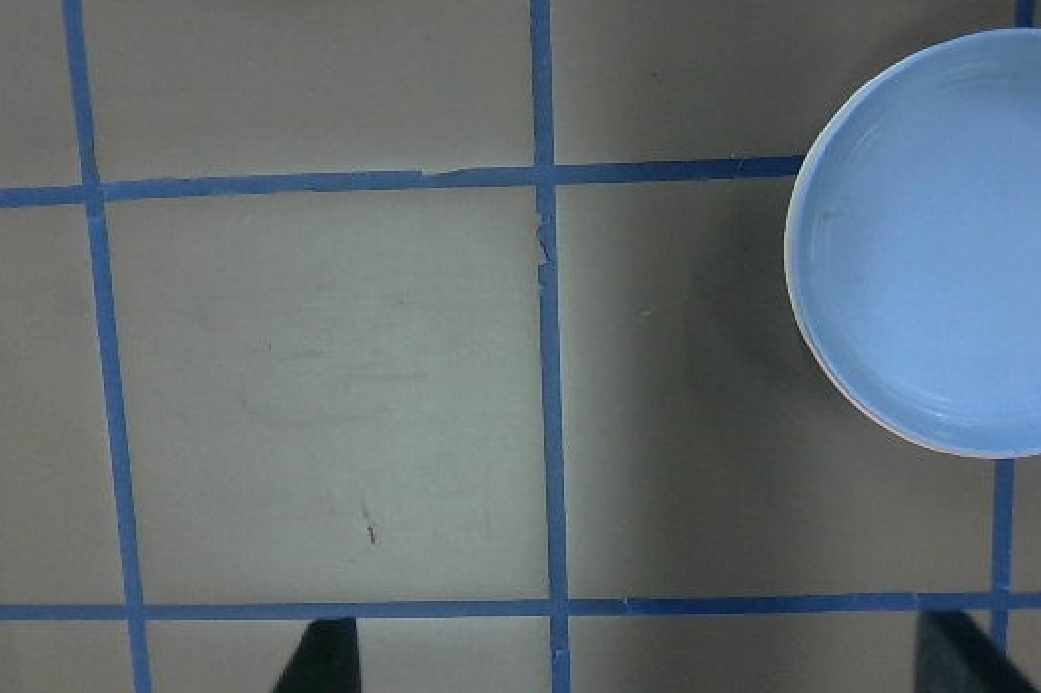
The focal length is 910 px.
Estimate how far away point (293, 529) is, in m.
0.510
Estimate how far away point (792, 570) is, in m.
0.500
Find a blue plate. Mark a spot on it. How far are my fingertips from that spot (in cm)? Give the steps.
Where the fingertips would meet: pixel (631, 634), depth ≈ 16.0 cm
Blue plate: pixel (985, 244), depth ≈ 46.5 cm
Ahead = object depth - fingertip depth = 46.5 - 16.0 = 30.5 cm
Right of the fingertips ≈ 20.4 cm
Down from the fingertips ≈ -9.0 cm
Distance = sqrt(ahead^2 + right^2 + down^2) = sqrt(30.5^2 + 20.4^2 + (-9.0)^2) = 37.8 cm
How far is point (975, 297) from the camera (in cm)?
46.9
